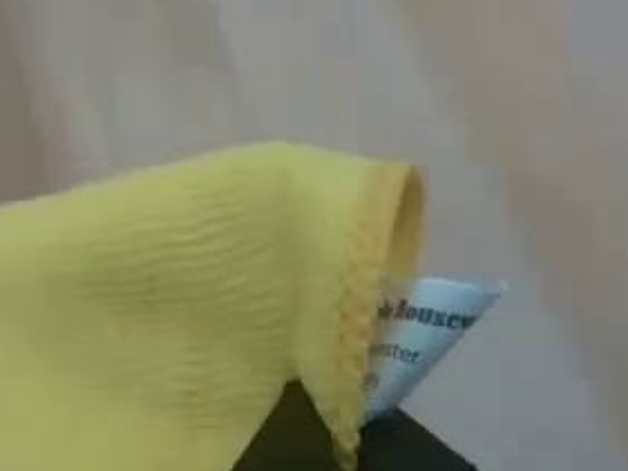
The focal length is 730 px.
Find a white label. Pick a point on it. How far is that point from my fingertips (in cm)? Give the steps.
Where the fingertips would meet: at (324, 407), depth ≈ 10.9 cm
White label: at (434, 318), depth ≈ 9.4 cm
Forward = object depth − fingertip depth = 9.4 − 10.9 = -1.5 cm
Right of the fingertips ≈ 1.3 cm
Down from the fingertips ≈ -1.4 cm
Straight-line distance = √(forward² + right² + down²) = √((-1.5)² + 1.3² + (-1.4)²) = 2.4 cm
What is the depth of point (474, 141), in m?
0.17
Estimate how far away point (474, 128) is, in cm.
16.7
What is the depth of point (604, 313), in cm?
14.8
